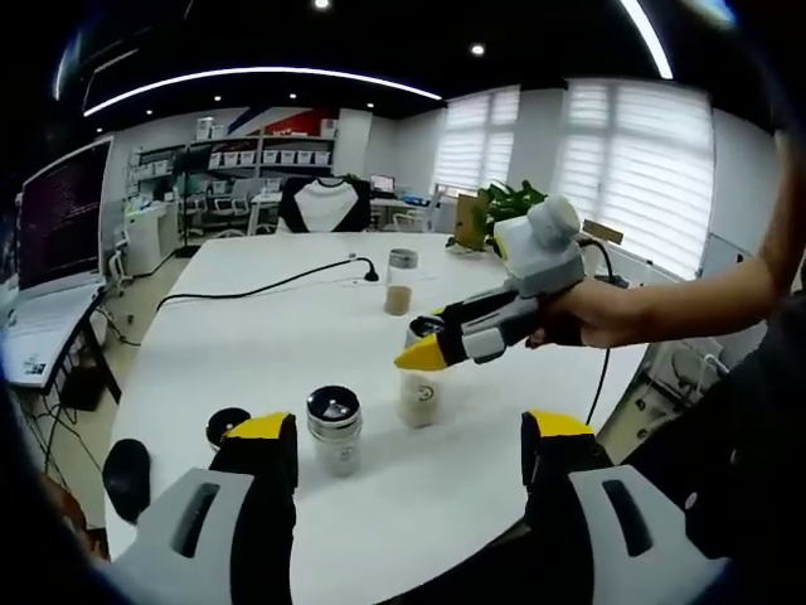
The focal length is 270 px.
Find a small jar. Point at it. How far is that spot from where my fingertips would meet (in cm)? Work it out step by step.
Where the fingertips would meet: at (406, 401), depth ≈ 12.4 cm
Small jar: at (401, 274), depth ≈ 49.5 cm
Forward = object depth - fingertip depth = 49.5 - 12.4 = 37.1 cm
Right of the fingertips ≈ -1.7 cm
Down from the fingertips ≈ -9.8 cm
Distance = √(forward² + right² + down²) = √(37.1² + (-1.7)² + (-9.8)²) = 38.4 cm
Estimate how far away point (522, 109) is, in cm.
237.5
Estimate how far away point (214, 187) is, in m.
3.451
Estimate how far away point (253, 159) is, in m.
3.602
